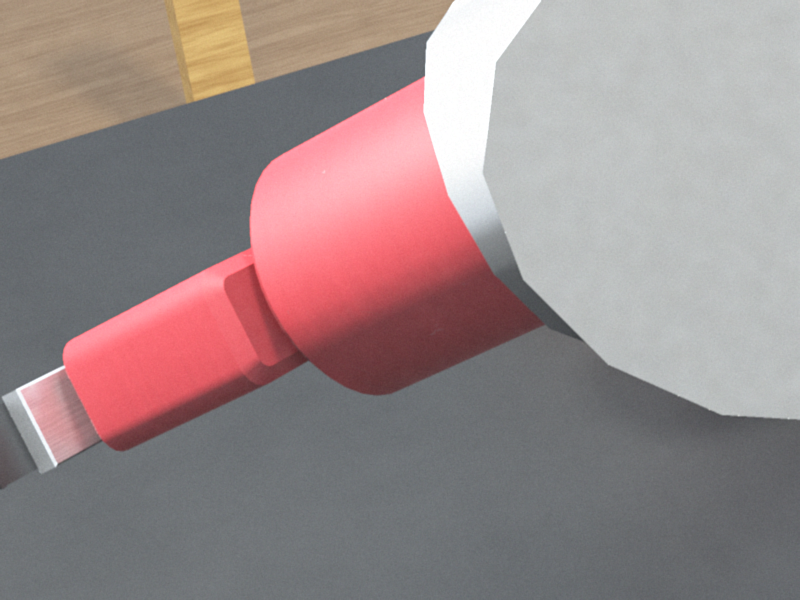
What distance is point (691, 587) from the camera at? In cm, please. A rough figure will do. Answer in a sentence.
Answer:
Its depth is about 75 centimetres.
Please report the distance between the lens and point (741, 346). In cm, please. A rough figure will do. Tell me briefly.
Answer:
About 46 centimetres from the camera.
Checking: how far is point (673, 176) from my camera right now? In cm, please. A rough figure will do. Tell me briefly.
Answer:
Depth: 44 centimetres.
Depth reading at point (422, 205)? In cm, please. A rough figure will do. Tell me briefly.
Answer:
Roughly 50 centimetres.
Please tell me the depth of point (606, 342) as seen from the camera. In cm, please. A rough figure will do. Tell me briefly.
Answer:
Somewhere near 46 centimetres.
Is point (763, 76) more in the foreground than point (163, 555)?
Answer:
Yes
